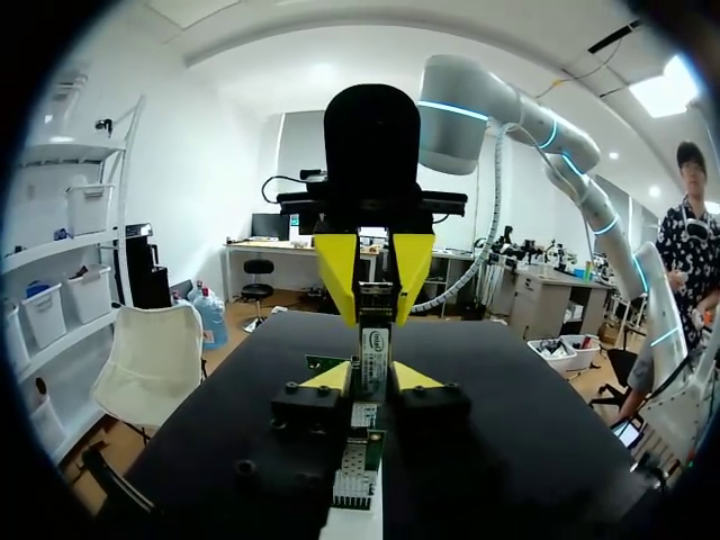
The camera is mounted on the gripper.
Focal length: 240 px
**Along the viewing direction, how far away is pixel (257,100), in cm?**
214.4

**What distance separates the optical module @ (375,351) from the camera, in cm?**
10.2

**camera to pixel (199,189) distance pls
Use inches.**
72.5

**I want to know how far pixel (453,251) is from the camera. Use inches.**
103.9

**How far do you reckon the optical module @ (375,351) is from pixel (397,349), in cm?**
41.5

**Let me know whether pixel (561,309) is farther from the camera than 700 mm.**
yes

